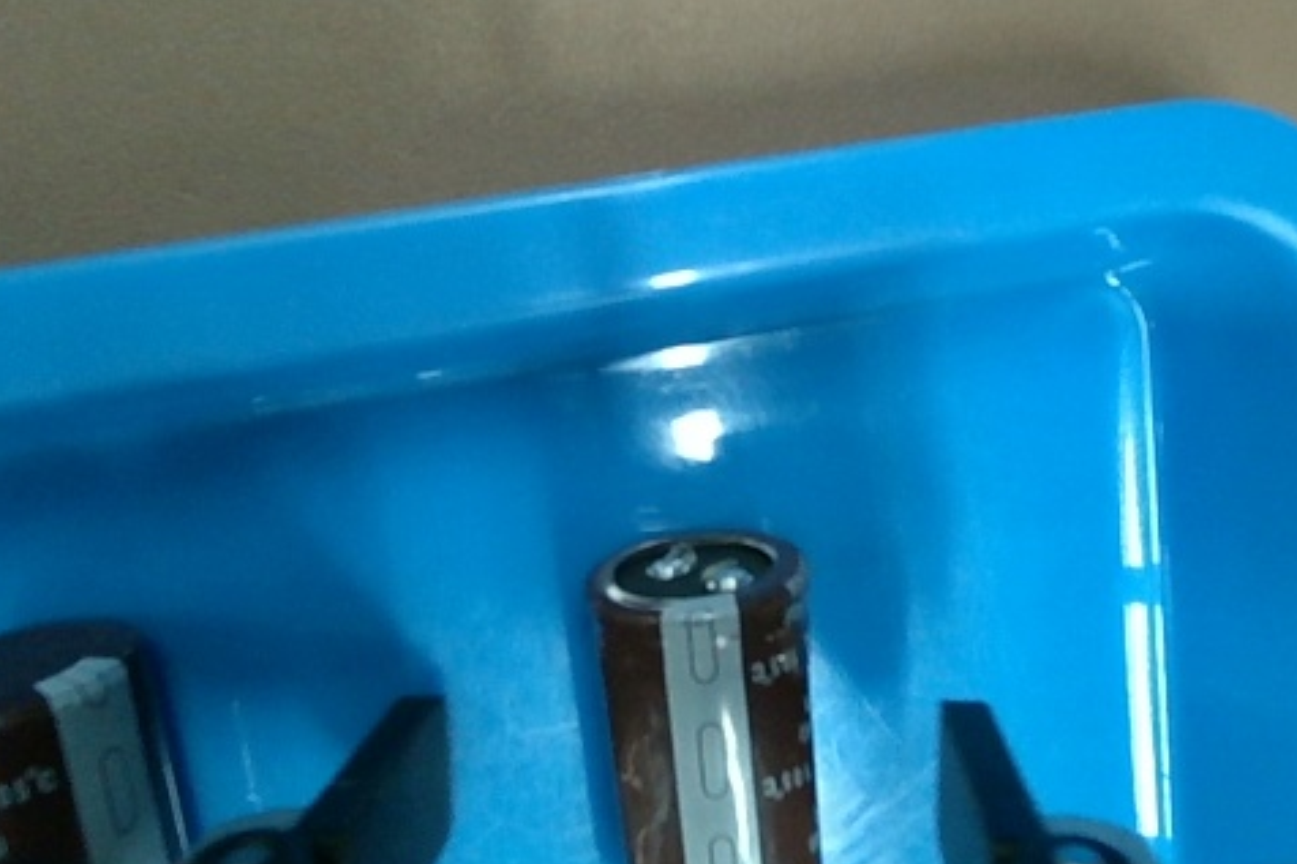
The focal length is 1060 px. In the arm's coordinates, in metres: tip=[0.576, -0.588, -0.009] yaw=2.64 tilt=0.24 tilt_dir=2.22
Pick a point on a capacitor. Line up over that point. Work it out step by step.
Capacitor: pixel (704, 614)
Where the gripper would land: (691, 779)
Gap right in the picture ~ -0.002 m
Gap up in the picture ~ 0.041 m
Picture right, in the arm's axes = (cos(yaw), sin(yaw)) = (cos(2.64), sin(2.64)) = (-0.877, 0.481)
Picture up, in the arm's axes = (-sin(yaw), cos(yaw)) = (-0.481, -0.877)
Move = gap right * picture right + gap up * picture up = -0.002 * (-0.877, 0.481) + 0.041 * (-0.481, -0.877) = (-0.018, -0.037) m
New position = tip + move = (0.576, -0.588) + (-0.018, -0.037) = (0.558, -0.625) m
Length of the move = sqrt((-0.018)**2 + (-0.037)**2) = 0.041 m
Lined up to begin with (within 0.02 m)? 0.041 >= 0.02, so no
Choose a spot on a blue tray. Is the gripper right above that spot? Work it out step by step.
Blue tray: pixel (1066, 382)
Where the gripper would land: (691, 779)
Gap right in the picture ~ 0.061 m
Gap up in the picture ~ 0.060 m
Picture right, in the arm's axes = (cos(yaw), sin(yaw)) = (cos(2.64), sin(2.64)) = (-0.877, 0.481)
Picture up, in the arm's axes = (-sin(yaw), cos(yaw)) = (-0.481, -0.877)
Move = gap right * picture right + gap up * picture up = 0.061 * (-0.877, 0.481) + 0.060 * (-0.481, -0.877) = (-0.082, -0.023) m
New position = tip + move = (0.576, -0.588) + (-0.082, -0.023) = (0.494, -0.611) m
Length of the move = sqrt((-0.082)**2 + (-0.023)**2) = 0.085 m
Lined up (within 0.02 m)? 0.085 >= 0.02, so no
